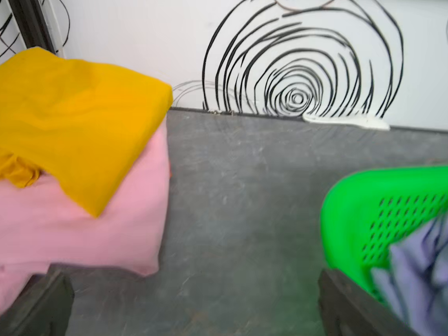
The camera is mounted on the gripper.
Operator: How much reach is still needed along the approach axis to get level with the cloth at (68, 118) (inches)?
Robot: 6.5 in
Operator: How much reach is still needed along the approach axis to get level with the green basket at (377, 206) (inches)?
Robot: 4.2 in
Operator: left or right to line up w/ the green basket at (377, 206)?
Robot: Right
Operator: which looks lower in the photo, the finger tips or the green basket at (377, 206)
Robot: The finger tips
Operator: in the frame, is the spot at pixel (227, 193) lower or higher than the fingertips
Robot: Higher
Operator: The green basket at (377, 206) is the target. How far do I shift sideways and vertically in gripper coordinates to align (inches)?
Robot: Right by 6.0 in and down by 2.5 in
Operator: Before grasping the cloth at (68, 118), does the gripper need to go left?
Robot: Yes
